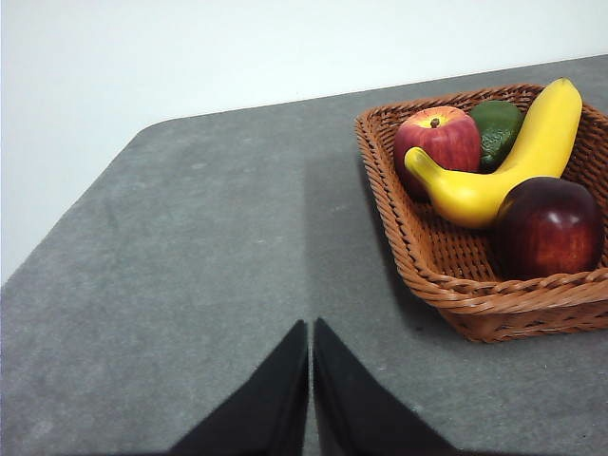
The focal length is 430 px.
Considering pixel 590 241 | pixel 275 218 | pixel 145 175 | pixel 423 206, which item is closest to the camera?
pixel 590 241

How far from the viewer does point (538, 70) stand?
0.651 metres

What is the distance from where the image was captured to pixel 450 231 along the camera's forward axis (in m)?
0.331

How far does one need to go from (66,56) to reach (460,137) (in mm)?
605

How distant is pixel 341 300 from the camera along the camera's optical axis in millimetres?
298

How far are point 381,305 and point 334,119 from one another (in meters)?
0.383

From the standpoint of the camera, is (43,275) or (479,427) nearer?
(479,427)

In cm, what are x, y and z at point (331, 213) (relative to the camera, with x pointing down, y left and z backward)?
(-1.4, -1.8, -39.6)

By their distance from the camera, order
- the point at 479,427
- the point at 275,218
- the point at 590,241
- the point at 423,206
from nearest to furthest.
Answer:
the point at 479,427
the point at 590,241
the point at 423,206
the point at 275,218

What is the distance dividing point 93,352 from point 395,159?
0.873ft

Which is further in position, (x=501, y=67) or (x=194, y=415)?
(x=501, y=67)

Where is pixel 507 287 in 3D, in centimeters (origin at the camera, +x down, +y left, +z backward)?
(2.7, -9.1, -20.1)

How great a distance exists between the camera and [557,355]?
239 mm

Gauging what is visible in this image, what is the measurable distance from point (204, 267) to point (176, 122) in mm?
434

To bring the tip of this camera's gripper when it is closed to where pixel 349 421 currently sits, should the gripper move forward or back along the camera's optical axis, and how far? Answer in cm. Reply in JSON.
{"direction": "back", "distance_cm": 4.9}

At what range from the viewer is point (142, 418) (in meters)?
0.243

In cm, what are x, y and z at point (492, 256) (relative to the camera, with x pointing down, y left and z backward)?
(2.0, -12.6, -30.0)

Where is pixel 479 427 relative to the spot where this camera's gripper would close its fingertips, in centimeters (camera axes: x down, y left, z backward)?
(6.8, -8.1, -8.9)

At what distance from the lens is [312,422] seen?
22.8 cm

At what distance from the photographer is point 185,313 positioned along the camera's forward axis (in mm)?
310

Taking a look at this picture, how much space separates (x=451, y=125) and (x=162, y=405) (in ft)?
0.911

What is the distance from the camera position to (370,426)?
0.073m

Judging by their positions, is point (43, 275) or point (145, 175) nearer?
point (43, 275)

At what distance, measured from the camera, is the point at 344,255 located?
342 mm

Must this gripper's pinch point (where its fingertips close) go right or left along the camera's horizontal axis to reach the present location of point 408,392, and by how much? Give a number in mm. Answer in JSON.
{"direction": "right", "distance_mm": 51}

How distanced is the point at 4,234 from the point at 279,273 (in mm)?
707

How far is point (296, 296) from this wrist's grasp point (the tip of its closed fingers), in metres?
0.187
